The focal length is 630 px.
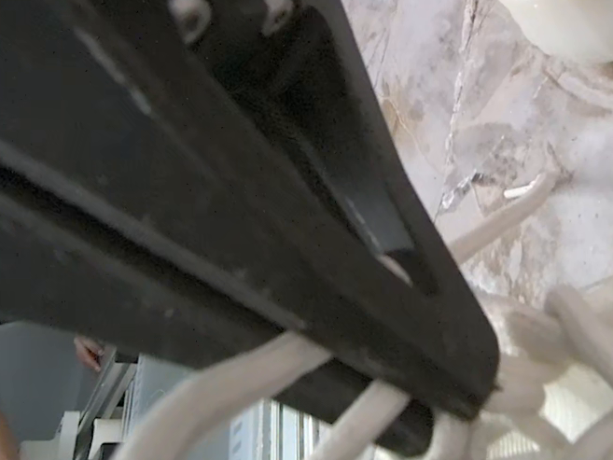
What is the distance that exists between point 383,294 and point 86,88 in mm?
39

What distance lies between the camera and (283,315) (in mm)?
78

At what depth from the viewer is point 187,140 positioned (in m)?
0.068

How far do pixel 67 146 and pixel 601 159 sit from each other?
0.158 meters

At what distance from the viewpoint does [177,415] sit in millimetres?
71

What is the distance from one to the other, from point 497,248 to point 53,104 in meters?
0.181

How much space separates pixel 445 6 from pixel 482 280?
0.133 metres

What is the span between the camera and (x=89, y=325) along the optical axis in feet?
0.270

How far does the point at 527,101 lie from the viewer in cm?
21.7

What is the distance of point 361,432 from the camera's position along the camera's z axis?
0.083 m

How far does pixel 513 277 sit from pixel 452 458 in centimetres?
13.3

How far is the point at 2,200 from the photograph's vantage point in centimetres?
7.6

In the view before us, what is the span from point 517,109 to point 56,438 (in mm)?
1033

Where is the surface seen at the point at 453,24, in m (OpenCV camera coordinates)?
(0.069, -0.089, 0.278)

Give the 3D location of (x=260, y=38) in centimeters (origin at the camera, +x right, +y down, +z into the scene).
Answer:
(-0.6, -2.7, 9.8)

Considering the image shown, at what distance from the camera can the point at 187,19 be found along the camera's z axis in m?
0.082

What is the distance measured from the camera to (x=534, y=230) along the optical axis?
0.205m

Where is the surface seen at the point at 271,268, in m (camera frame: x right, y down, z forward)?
(-0.003, 0.004, 0.074)
